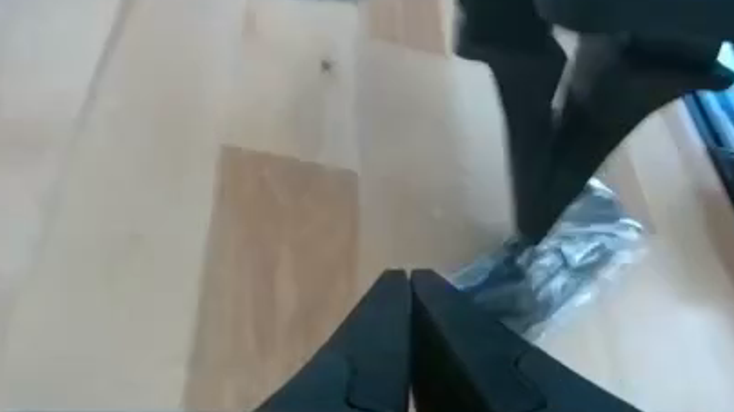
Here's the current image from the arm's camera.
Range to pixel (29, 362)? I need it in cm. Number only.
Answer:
13.7
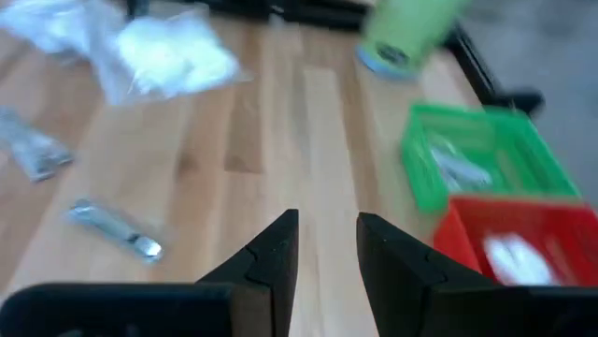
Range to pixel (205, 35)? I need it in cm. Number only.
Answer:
39.3
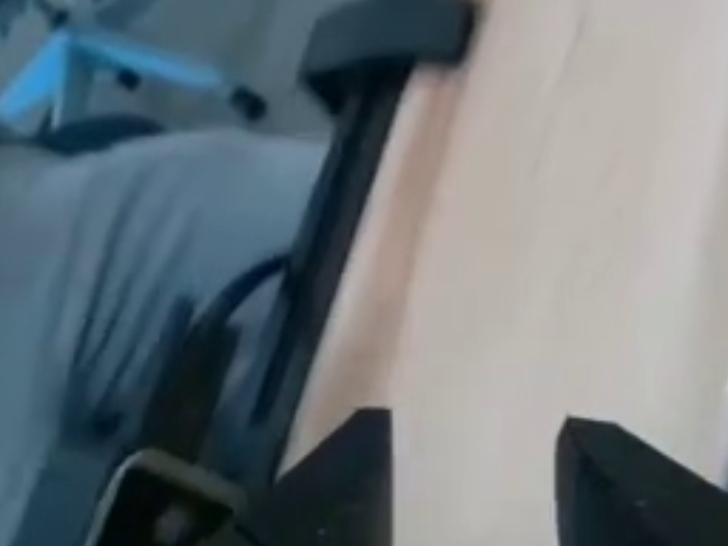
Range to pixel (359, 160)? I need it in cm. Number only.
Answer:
28.0
